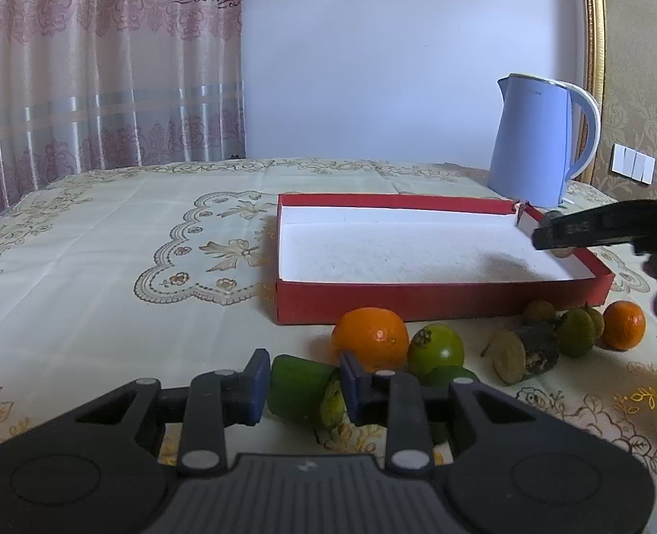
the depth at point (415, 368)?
about 18.7cm
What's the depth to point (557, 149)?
about 50.8cm
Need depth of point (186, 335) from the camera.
about 22.3cm
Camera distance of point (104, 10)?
about 65.9cm
